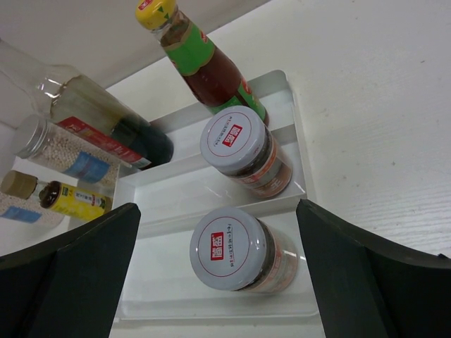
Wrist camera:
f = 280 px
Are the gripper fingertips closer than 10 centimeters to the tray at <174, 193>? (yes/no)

no

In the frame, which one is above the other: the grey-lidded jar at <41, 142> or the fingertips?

the grey-lidded jar at <41, 142>

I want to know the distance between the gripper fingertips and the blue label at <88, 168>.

roughly 31.0 centimeters

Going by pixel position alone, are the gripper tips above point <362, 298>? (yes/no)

yes

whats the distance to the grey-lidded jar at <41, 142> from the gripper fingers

roughly 29.7 centimeters

